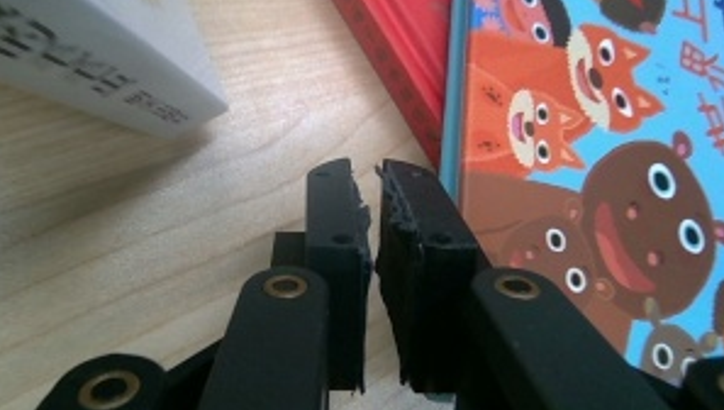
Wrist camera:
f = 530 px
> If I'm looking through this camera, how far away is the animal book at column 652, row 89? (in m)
About 0.166 m.
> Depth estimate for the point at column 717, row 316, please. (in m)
About 0.158 m.
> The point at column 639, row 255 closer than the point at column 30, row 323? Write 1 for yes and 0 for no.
0
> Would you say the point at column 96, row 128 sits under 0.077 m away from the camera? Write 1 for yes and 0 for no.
0
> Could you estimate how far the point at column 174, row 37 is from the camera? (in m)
About 0.082 m.
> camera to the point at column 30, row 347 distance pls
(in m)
About 0.093 m.
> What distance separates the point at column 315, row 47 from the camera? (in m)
About 0.133 m.
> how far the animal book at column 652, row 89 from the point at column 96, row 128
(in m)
About 0.155 m.
